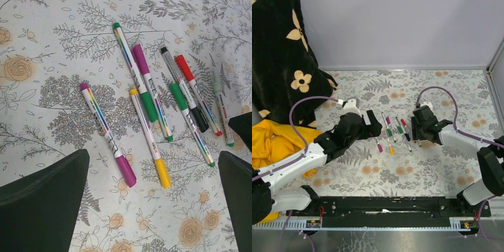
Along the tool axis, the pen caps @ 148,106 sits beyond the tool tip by 14 cm.
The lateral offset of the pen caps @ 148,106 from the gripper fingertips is 1 cm to the left.
